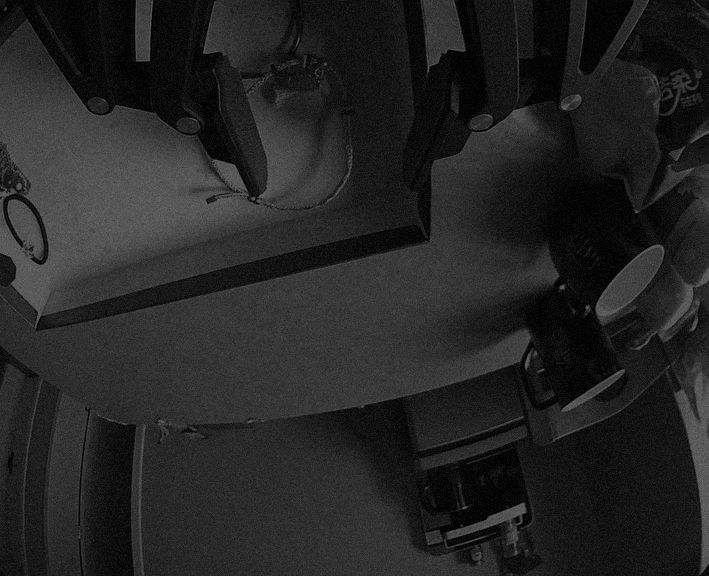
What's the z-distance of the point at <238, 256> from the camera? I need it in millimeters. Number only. 165
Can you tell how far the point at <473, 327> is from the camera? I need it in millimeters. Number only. 320
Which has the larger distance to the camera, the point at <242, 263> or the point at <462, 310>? point at <462, 310>
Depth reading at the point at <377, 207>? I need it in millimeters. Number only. 170
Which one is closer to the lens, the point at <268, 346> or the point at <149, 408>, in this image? point at <268, 346>
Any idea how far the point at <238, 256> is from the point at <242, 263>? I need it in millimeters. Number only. 6
